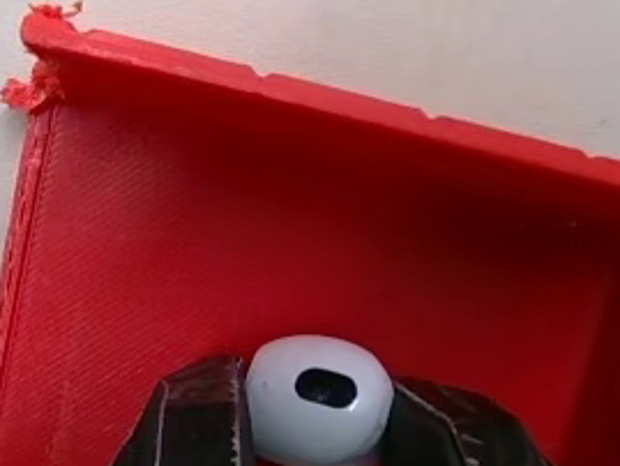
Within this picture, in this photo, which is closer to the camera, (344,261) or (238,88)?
(238,88)

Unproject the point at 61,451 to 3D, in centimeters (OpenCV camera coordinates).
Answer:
(-2.9, 2.5, 10.2)

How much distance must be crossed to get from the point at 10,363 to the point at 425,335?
0.049 metres

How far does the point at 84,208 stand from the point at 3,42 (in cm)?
2.0

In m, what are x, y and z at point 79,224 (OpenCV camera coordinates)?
(-0.026, -0.001, 0.102)

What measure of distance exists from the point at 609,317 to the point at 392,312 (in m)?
0.026

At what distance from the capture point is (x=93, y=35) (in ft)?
0.265

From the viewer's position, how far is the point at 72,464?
0.336 feet

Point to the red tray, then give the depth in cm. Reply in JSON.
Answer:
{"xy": [448, 229], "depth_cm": 10.9}

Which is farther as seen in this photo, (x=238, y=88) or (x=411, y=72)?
(x=411, y=72)

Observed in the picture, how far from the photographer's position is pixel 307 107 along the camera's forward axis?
0.266 ft

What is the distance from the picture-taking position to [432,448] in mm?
81

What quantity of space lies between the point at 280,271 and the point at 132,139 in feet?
0.073

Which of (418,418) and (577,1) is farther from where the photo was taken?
(577,1)

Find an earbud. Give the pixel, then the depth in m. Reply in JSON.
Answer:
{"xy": [316, 395], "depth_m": 0.091}

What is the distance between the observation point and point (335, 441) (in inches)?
3.51

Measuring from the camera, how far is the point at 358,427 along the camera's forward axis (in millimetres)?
90

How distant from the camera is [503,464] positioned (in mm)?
75

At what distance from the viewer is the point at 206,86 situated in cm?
8.3
